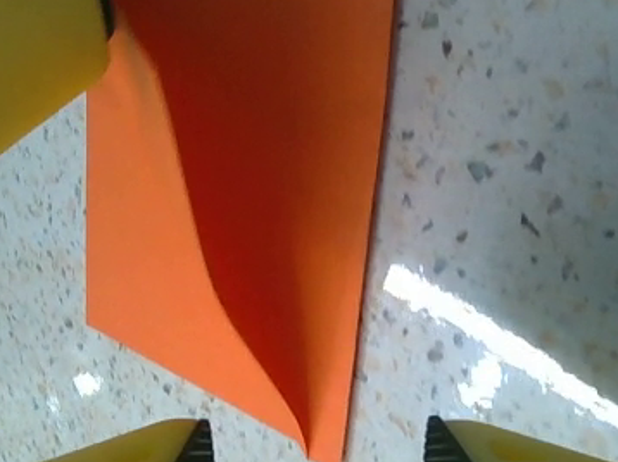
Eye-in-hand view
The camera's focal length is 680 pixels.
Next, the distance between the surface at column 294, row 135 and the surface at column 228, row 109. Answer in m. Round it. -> 0.02 m
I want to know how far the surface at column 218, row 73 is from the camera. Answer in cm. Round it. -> 15 cm
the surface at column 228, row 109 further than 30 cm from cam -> no
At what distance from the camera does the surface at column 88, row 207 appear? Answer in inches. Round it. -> 7 in
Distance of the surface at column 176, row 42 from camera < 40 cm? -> yes
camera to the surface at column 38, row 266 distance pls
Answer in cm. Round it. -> 21 cm
